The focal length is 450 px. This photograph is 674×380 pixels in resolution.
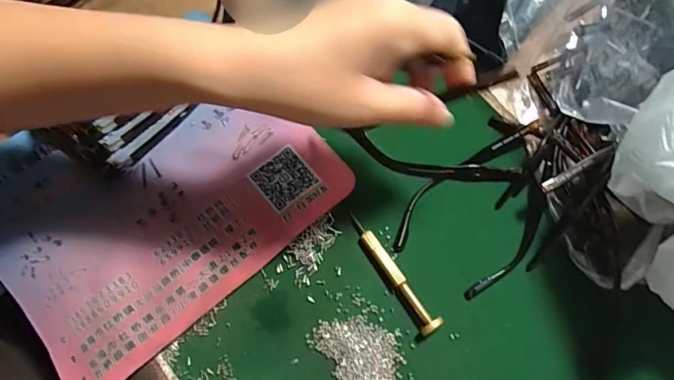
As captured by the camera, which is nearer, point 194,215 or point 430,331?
point 430,331

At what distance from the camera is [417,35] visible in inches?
7.95

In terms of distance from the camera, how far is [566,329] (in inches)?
11.00

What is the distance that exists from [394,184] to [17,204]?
0.269 meters

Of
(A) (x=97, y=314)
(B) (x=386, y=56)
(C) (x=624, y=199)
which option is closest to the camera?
(B) (x=386, y=56)

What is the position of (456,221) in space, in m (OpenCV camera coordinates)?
(0.083, 0.022, 0.309)

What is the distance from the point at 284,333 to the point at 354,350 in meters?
0.047

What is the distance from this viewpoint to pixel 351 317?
29.0cm

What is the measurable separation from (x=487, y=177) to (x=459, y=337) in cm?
10.9

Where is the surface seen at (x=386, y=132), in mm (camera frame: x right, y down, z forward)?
(44, -51, 398)

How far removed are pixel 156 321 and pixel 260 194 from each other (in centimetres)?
10.6

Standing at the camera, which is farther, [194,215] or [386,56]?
[194,215]

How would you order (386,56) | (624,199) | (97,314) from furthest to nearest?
(97,314) > (624,199) > (386,56)

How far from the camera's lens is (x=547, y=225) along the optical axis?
0.982 feet

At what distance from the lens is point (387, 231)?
1.006 ft

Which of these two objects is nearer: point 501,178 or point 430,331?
point 430,331

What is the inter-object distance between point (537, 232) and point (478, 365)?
95 mm

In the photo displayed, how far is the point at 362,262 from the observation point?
30.1cm

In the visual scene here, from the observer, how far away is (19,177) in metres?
0.328

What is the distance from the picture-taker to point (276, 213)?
0.309 metres

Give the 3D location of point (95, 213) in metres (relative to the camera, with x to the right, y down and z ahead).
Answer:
(-0.171, 0.017, 0.316)

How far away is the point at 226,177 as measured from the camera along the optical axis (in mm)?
317

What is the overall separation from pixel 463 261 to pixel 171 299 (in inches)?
7.72
